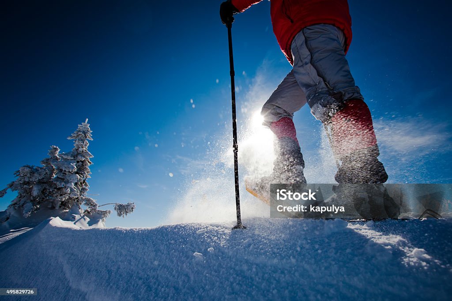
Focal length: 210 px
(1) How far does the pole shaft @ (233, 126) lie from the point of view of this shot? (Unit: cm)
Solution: about 105.8 cm
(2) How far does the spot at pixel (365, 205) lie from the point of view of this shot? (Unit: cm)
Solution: about 82.7 cm
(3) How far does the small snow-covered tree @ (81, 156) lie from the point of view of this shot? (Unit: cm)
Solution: about 473.3 cm
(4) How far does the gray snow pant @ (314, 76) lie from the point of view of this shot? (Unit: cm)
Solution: about 101.5 cm
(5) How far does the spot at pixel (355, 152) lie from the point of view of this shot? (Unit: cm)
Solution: about 89.4 cm
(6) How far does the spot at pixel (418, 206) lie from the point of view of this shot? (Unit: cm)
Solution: about 95.7 cm
